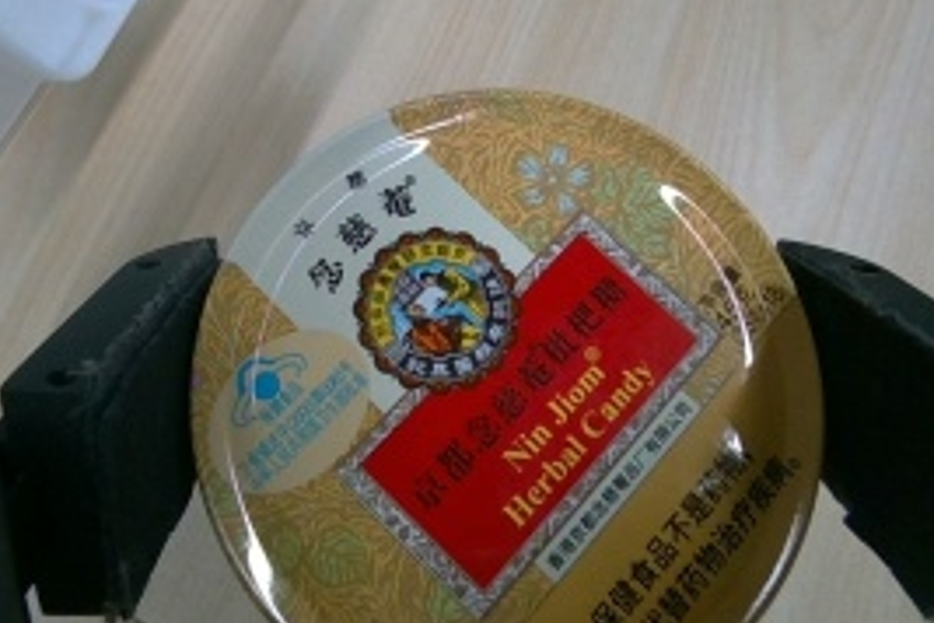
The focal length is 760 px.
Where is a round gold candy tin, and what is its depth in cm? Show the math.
Pixel: (508, 323)
Endpoints: (197, 372), (816, 372)
Size in pixels = 816 - 197 = 619 px
Real size ≈ 6.6 cm
Depth = focal length × real size / size in pixels = 760 × 6.6 / 619 = 8.1 cm
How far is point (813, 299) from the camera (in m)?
0.088
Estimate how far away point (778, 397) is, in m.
0.080
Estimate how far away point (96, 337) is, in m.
0.073
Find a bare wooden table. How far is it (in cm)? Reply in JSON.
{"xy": [802, 12], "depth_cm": 19.9}
